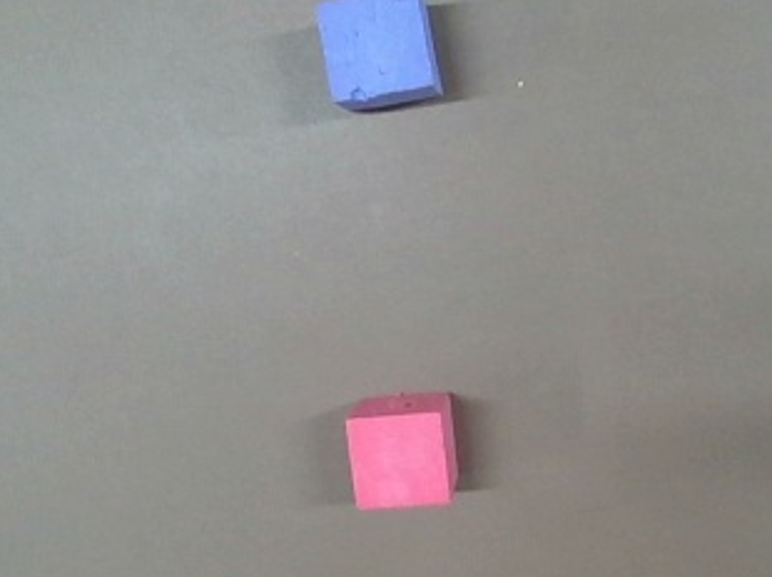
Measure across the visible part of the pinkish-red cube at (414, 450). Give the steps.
Real span ≈ 6.6 cm
Edges: (349, 455), (456, 447)
Apparent span = √((456 - 349)² + (455 - 447)²) = 107 px
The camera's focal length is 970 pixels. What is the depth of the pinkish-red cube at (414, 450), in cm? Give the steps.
Distance = focal length · real span / apparent span = 970 · 6.6 / 107 = 59.8 cm
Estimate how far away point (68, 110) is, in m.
0.63
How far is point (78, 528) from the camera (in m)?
0.68
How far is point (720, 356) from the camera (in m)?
0.63
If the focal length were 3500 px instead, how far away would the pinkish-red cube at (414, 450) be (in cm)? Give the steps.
Distance = focal length · real span / apparent span = 3500 · 6.6 / 107 = 215.9 cm
